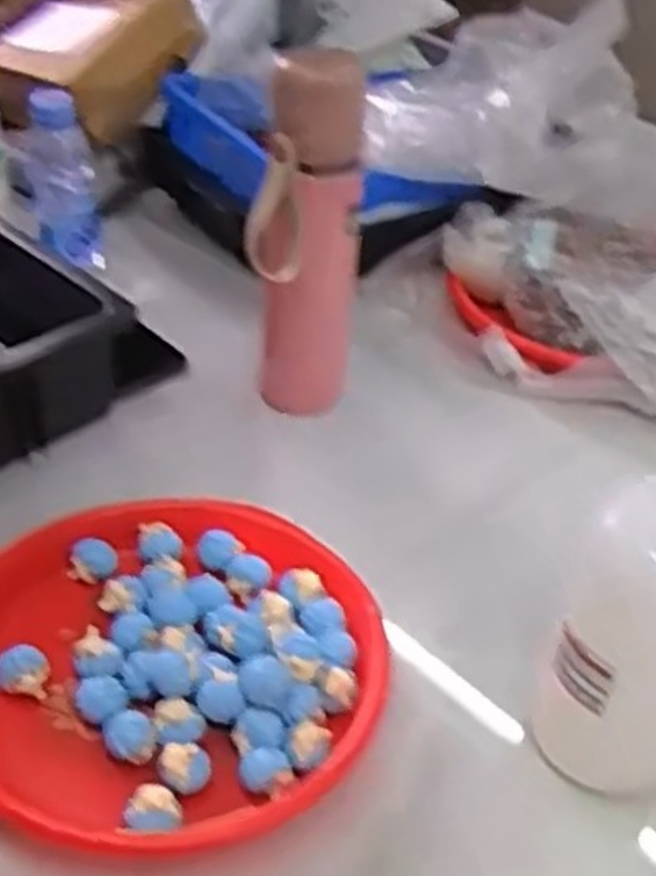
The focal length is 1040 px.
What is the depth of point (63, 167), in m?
0.860
